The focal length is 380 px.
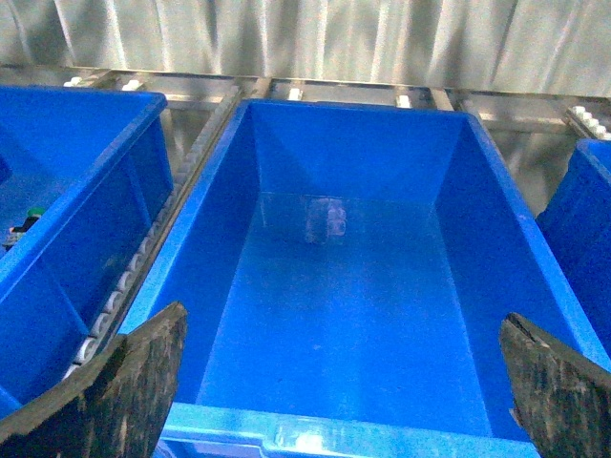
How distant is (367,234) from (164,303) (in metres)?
0.38

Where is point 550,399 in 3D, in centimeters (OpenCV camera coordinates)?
(5.3, 3.6, 8.2)

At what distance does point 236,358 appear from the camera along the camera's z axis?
1.473 feet

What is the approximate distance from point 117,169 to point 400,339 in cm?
42.4

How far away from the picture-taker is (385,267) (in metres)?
0.57

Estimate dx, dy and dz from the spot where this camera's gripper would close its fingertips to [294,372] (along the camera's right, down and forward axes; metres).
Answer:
(-0.021, 0.137, 0.335)

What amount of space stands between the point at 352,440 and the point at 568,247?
441mm

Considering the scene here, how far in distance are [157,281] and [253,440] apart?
17.2 cm

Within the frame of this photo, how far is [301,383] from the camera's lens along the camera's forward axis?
427 millimetres

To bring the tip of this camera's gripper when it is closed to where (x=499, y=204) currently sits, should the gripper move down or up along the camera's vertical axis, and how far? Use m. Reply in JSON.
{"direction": "up", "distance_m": 0.056}

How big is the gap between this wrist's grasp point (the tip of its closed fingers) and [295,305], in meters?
0.42

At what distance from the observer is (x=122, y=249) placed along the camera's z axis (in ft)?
1.70

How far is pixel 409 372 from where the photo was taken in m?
0.44

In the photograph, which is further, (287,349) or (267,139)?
(267,139)

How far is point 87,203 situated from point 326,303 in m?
0.32

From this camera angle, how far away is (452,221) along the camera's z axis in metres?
0.59

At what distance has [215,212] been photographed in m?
0.48

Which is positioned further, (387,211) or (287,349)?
(387,211)

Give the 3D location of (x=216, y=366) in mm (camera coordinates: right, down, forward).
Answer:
(-103, 153, 440)

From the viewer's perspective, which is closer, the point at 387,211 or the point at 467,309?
the point at 467,309

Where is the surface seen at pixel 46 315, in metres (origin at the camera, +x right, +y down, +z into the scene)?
(-0.262, 0.082, 0.383)

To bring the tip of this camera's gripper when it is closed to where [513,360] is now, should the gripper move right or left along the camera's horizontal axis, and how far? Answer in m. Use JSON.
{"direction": "right", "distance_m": 0.043}

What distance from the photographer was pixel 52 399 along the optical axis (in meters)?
0.07

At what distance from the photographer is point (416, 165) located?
644 mm

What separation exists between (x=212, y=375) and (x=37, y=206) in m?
0.47
